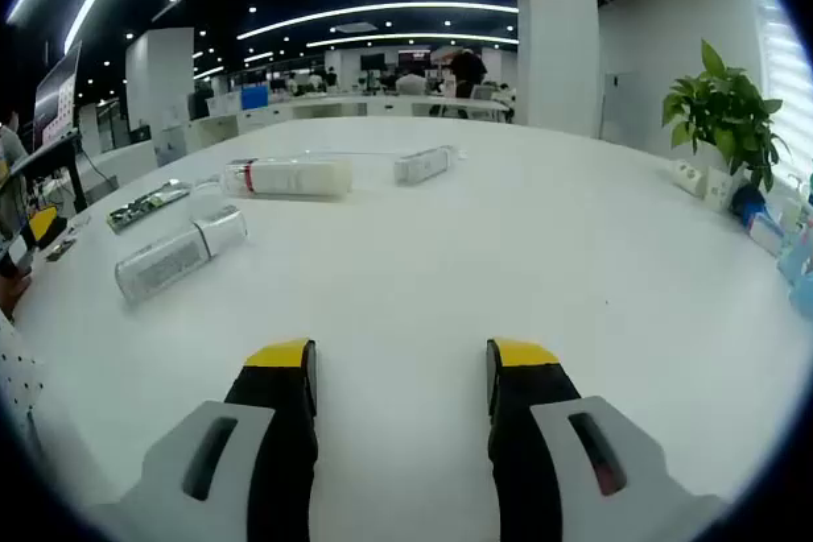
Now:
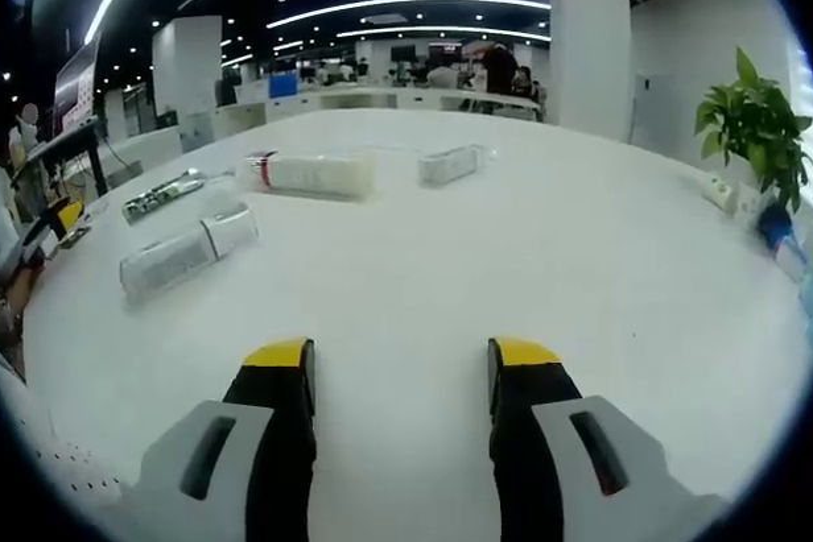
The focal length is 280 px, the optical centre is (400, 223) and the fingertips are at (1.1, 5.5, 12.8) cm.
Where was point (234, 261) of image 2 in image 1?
[226, 262]
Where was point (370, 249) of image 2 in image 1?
[351, 251]
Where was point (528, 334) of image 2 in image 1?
[524, 335]
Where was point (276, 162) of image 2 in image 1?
[259, 168]
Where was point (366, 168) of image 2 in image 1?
[345, 170]
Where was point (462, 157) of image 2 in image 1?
[434, 157]
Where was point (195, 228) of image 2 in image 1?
[188, 230]
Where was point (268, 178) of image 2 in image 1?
[251, 184]
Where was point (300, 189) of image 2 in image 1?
[283, 193]
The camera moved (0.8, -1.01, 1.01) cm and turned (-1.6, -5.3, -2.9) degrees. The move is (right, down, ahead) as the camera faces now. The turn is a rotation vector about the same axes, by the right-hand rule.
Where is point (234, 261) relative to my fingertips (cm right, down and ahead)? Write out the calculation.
Same point in image 1: (226, 262)
Lens distortion: too large to triangulate
Depth by eye ~ 19.4 cm
Right of the camera ~ -13.2 cm
Down from the camera ~ 3.1 cm
Offset = (right, down, depth) - fingertips = (-13.2, 3.1, 19.4) - (1.1, 5.5, 12.8) = (-14.3, -2.4, 6.6) cm
Would closing now pinch that exact spot? no
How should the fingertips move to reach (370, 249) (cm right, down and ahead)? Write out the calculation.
Same point in image 1: (351, 251)
Lens distortion: small
Without the rotation = (351, 251) rotated by (1.6, 5.3, 2.9) degrees = (376, 241)
Parallax in y = 241 - 249 = -8 px, too small to triangulate
Depth by eye ~ 21.1 cm
Right of the camera = (x - centre x) * depth / focal length = (370 - 400) * 21.1 / 280 = -2.3 cm
Down from the camera = (y - centre y) * depth / focal length = (249 - 223) * 21.1 / 280 = 2.0 cm
Offset = (right, down, depth) - fingertips = (-2.3, 2.0, 21.1) - (1.1, 5.5, 12.8) = (-3.4, -3.5, 8.3) cm
Would closing now pinch that exact spot? no
